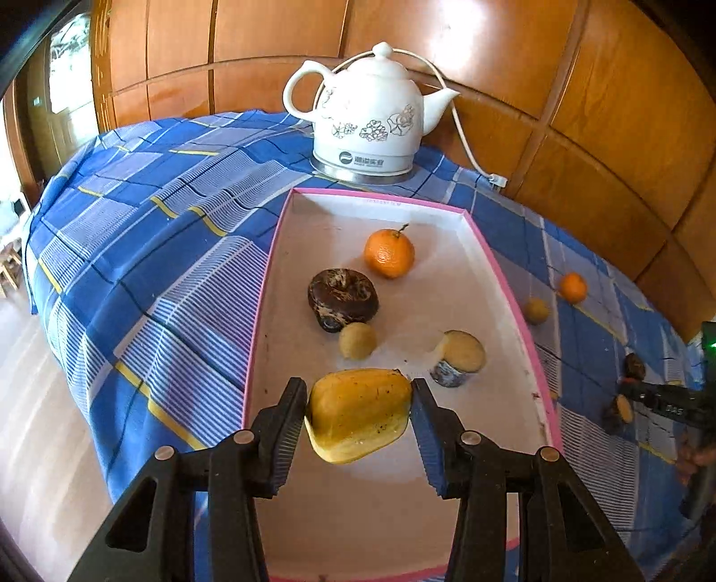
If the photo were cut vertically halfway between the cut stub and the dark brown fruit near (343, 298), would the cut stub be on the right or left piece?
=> Right
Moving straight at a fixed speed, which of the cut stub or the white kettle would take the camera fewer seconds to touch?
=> The cut stub
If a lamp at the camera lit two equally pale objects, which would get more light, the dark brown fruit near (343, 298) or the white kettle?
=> The dark brown fruit
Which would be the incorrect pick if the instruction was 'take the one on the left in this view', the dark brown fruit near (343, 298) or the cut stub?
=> The cut stub
